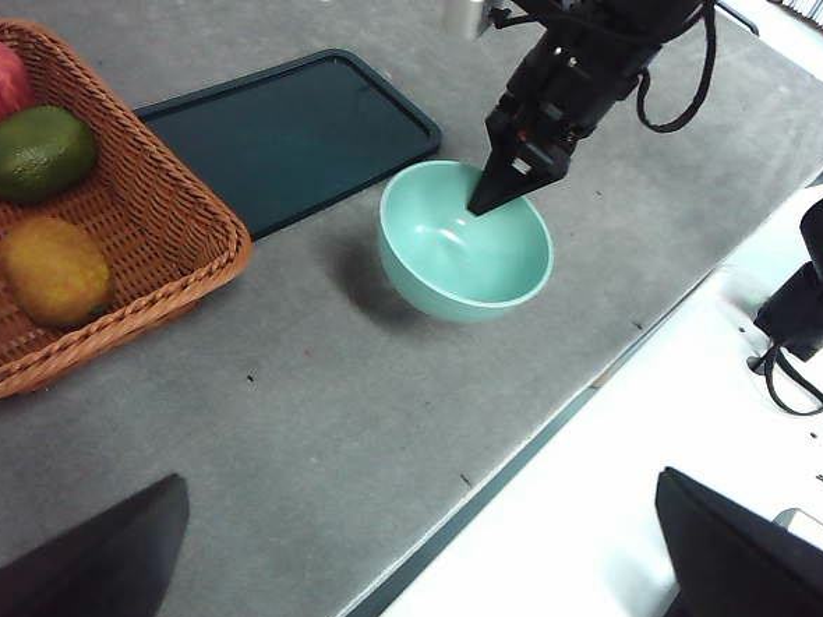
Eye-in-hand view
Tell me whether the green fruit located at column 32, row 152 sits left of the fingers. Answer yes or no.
yes

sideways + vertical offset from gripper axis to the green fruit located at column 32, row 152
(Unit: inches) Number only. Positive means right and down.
[-10.1, -1.5]

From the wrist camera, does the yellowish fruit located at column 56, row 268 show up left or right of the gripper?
left

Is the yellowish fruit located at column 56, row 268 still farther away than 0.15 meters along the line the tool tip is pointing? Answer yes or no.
yes

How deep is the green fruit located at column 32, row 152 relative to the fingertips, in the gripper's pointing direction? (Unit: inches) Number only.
12.8

